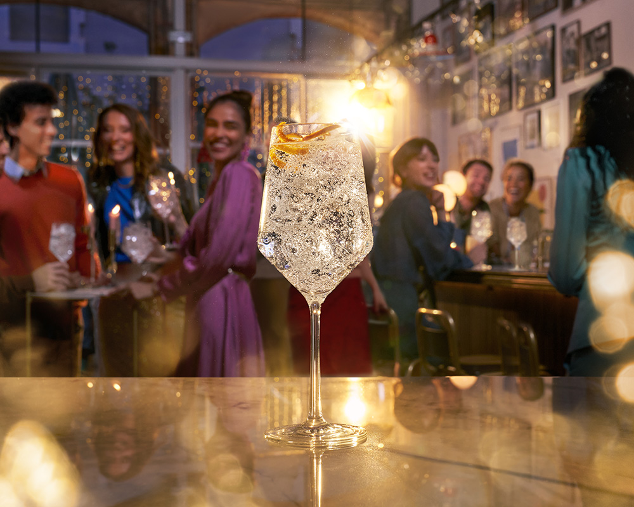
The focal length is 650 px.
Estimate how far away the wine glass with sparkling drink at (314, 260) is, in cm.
47.9
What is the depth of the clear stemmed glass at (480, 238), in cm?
372.7
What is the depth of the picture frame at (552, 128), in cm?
454.7
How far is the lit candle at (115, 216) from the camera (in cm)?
234.6
